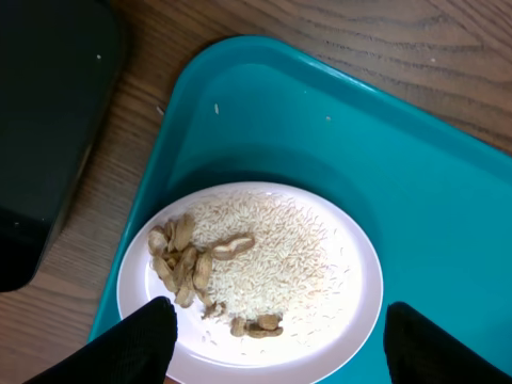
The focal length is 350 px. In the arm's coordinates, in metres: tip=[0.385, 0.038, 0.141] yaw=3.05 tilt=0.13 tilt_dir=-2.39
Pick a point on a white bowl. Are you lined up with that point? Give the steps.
White bowl: pixel (208, 361)
Spot straight below the gripper: (261, 168)
Offset right in the picture ~ -0.044 m
Offset up in the picture ~ -0.161 m
Picture right, in the arm's axes = (cos(yaw), sin(yaw)) = (cos(3.05), sin(3.05)) = (-0.996, 0.091)
Picture up, in the arm's axes = (-sin(yaw), cos(yaw)) = (-0.091, -0.996)
Move = offset right * picture right + offset up * picture up = -0.044 * (-0.996, 0.091) + (-0.161) * (-0.091, -0.996) = (0.058, 0.156) m
New position = tip + move = (0.385, 0.038) + (0.058, 0.156) = (0.443, 0.194) m
Length of the move = sqrt(0.058**2 + 0.156**2) = 0.166 m
Lined up (within 0.02 m)? 0.166 >= 0.02, so no
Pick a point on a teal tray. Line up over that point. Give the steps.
Teal tray: pixel (497, 243)
Spot straight below the gripper: (261, 168)
Offset right in the picture ~ 0.179 m
Offset up in the picture ~ -0.062 m
Picture right, in the arm's axes = (cos(yaw), sin(yaw)) = (cos(3.05), sin(3.05)) = (-0.996, 0.091)
Picture up, in the arm's axes = (-sin(yaw), cos(yaw)) = (-0.091, -0.996)
Move = offset right * picture right + offset up * picture up = 0.179 * (-0.996, 0.091) + (-0.062) * (-0.091, -0.996) = (-0.173, 0.078) m
New position = tip + move = (0.385, 0.038) + (-0.173, 0.078) = (0.212, 0.116) m
Length of the move = sqrt((-0.173)**2 + 0.078**2) = 0.190 m
Lined up already (within 0.02 m)? 0.190 >= 0.02, so no
